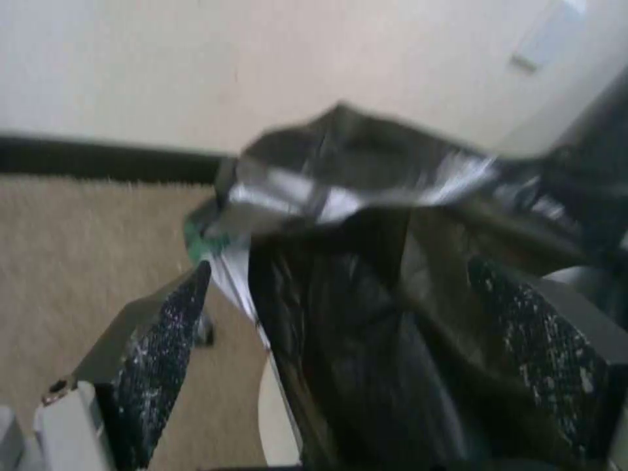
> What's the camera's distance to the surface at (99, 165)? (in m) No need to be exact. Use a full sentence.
The surface at (99, 165) has a depth from the camera of 0.46 metres.
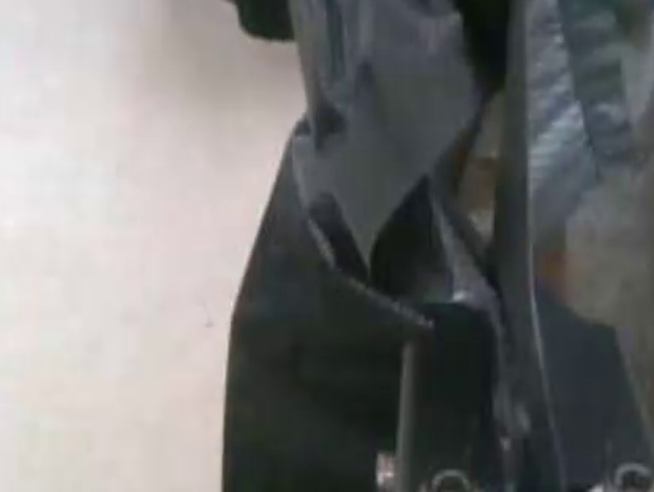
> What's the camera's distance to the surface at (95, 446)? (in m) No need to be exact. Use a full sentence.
The surface at (95, 446) has a depth from the camera of 0.53 metres.
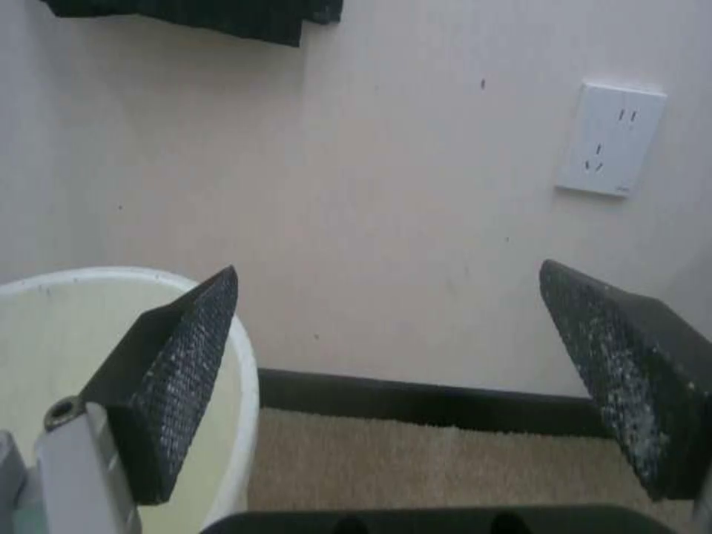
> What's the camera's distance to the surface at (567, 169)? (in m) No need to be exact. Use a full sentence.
The surface at (567, 169) has a depth from the camera of 0.42 metres.
